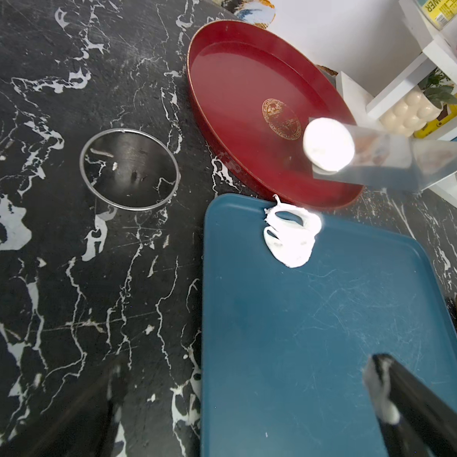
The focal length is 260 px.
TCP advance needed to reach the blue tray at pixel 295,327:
12 centimetres
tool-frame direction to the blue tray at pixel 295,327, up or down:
down
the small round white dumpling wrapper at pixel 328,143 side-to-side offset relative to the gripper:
8 centimetres right
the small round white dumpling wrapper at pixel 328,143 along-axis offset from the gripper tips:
22 centimetres
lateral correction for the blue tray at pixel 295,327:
4 centimetres right
